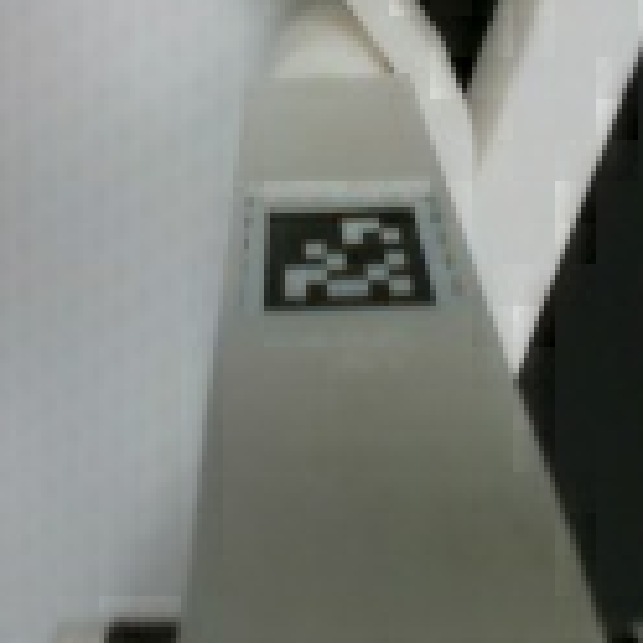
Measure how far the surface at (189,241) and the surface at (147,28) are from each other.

about 3.1cm

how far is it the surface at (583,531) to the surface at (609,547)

about 0.7cm

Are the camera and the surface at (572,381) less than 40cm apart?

yes

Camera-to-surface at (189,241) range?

about 20.2cm

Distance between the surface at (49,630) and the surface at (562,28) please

about 16.0cm

